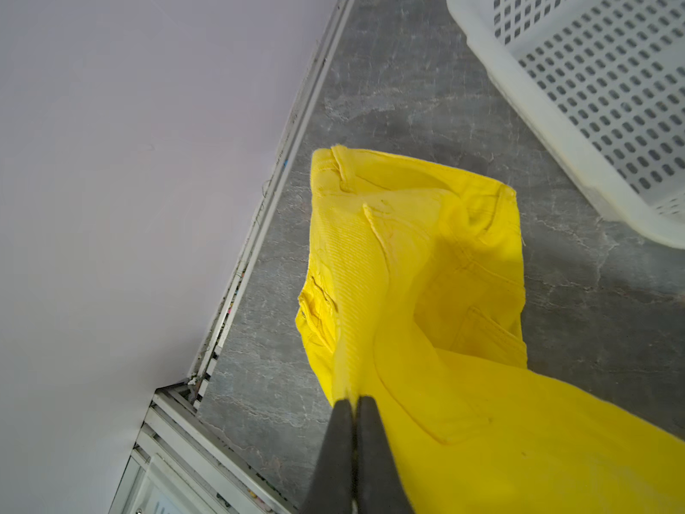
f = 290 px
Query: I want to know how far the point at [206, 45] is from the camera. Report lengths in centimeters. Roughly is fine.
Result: ~32 cm
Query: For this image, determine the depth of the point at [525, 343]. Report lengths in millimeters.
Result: ~266 mm
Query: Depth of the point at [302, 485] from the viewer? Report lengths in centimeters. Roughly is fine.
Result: ~33 cm
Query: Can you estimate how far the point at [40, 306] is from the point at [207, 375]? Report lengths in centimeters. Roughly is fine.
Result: ~21 cm
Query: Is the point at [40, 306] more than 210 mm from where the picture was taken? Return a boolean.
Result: true
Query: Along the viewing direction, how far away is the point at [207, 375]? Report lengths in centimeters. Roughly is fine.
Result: ~42 cm
